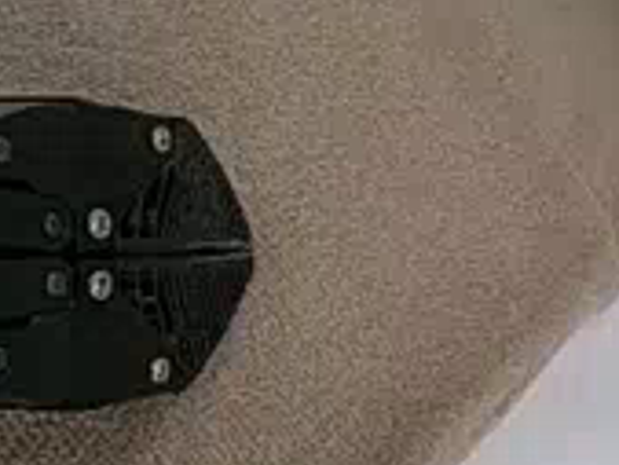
[INFO] depth separation point [338, 243] to point [423, 86]: 3.8 centimetres
[INFO] camera proximity point [159, 151] vs point [269, 342]: Point [159, 151]
[INFO] depth to point [419, 422]: 22.7 centimetres
[INFO] lens-to-point [379, 1] distance: 27.2 centimetres
[INFO] distance camera to point [587, 433]: 24.8 centimetres
